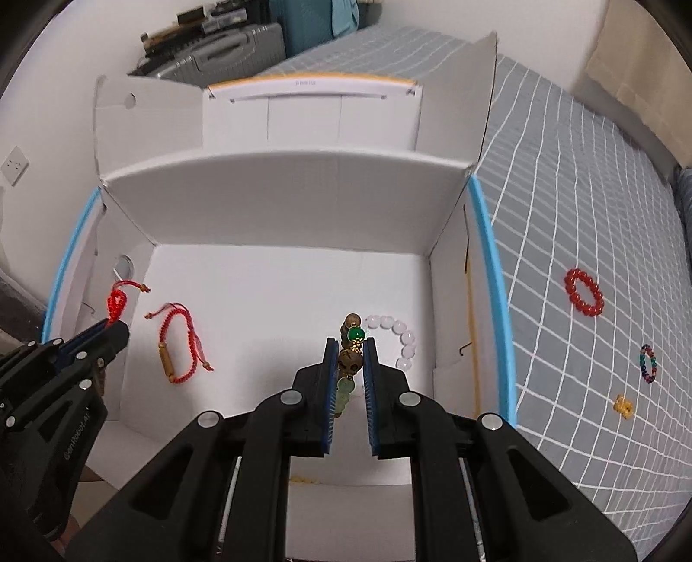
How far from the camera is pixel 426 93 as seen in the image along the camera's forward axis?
0.961ft

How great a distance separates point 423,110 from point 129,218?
401 mm

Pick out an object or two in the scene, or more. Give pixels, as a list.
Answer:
- red bead bracelet (584,292)
- pink bead bracelet (396,337)

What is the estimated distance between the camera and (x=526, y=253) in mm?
283

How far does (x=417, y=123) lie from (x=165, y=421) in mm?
489

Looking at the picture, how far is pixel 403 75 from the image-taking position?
526 mm

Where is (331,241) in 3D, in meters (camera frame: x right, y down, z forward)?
(-0.021, -0.038, 0.255)

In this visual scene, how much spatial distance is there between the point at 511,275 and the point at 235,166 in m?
0.294

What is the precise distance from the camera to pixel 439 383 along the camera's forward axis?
0.655ft

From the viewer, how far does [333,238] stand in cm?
25.0

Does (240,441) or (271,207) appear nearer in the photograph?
(240,441)

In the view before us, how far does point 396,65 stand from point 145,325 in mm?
811

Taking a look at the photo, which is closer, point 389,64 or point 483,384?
point 483,384

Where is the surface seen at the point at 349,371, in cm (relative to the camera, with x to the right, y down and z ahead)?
(-0.2, 4.1, 11.8)

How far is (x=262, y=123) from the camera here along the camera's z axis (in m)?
0.338

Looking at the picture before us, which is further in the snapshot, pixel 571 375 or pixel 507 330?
pixel 571 375

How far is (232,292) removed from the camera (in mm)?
244

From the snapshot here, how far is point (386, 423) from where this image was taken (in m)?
0.069
